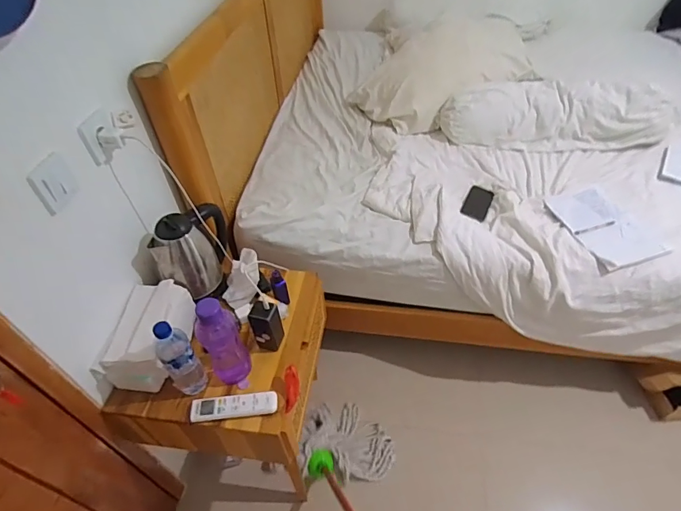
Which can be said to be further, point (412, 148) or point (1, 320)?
point (412, 148)

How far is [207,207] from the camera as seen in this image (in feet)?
3.538

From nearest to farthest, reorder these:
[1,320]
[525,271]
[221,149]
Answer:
1. [1,320]
2. [525,271]
3. [221,149]

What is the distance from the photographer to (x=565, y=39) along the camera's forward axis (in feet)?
6.788

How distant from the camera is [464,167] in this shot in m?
1.535

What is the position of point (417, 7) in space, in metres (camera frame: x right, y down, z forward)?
(0.404, -1.303, 2.265)

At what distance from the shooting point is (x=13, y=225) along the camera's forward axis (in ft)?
2.370

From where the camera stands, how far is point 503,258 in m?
1.219

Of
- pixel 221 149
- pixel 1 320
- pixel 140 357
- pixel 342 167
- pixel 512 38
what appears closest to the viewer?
pixel 1 320

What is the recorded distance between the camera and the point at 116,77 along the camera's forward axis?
90.5 centimetres

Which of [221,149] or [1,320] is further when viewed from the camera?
[221,149]

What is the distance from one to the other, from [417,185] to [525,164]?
40.5cm

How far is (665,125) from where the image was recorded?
1436 mm

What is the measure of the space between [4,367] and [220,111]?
91.8cm

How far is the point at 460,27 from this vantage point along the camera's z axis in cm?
166.0

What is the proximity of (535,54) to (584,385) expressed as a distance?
1592 mm

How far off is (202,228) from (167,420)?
1.469 feet

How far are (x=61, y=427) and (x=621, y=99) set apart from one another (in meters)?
1.819

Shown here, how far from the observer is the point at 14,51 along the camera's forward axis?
0.696 metres

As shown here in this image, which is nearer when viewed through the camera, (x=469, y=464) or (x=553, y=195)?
(x=553, y=195)

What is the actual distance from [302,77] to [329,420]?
153.8cm

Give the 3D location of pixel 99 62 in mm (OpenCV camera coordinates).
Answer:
(-479, -384, 857)

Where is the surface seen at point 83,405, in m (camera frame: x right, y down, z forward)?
(-0.549, 0.321, 0.917)
